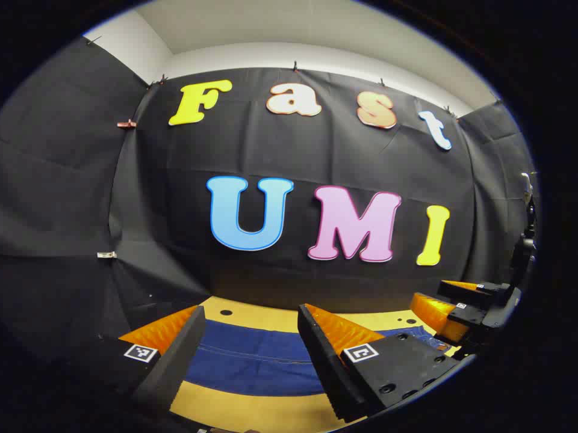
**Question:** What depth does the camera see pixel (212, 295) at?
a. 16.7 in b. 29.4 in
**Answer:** b

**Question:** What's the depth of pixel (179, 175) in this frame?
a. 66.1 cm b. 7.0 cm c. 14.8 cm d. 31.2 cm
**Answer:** a

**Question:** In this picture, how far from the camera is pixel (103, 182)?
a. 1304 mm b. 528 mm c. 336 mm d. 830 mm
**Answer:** b

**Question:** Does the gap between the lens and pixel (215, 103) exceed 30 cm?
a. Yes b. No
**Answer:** a

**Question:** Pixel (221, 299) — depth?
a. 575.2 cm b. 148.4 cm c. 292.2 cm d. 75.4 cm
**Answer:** d

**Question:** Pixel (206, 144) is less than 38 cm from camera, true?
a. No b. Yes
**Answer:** a

